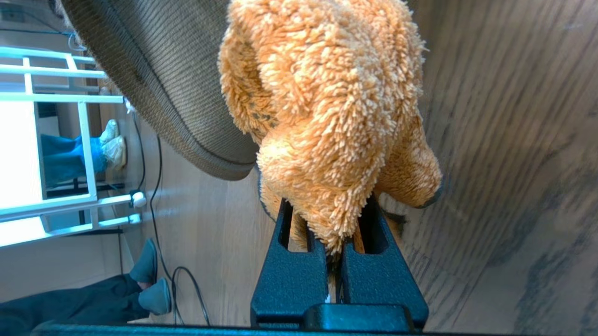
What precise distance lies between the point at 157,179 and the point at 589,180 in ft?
3.616

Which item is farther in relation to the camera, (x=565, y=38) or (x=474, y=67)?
(x=474, y=67)

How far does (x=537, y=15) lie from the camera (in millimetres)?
167

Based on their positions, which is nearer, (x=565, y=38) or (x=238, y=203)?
(x=565, y=38)

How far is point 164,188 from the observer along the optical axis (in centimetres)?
98.1

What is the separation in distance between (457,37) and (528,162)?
9.5cm

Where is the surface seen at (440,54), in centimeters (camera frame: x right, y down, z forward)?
(10.3, -8.2, 21.5)

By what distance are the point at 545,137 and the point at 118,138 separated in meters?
1.735

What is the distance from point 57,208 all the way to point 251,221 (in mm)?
1003

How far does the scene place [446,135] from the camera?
0.219 metres

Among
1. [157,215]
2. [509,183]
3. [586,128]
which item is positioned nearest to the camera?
[586,128]

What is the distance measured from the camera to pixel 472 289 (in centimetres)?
21.3

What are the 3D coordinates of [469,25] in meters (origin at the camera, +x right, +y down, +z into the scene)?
(0.113, -0.094, 0.197)

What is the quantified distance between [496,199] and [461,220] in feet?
0.094

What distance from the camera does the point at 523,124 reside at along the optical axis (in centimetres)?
18.0

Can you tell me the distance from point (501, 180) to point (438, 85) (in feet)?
0.256

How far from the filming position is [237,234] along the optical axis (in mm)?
554

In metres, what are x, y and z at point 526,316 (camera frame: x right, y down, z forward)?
(0.142, 0.093, 0.185)

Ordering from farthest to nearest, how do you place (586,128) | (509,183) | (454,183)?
(454,183) > (509,183) > (586,128)

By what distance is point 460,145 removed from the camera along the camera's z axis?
0.211m

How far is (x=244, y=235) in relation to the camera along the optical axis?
0.532 meters

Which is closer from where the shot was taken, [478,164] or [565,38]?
[565,38]

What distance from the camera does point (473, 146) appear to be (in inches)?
8.05
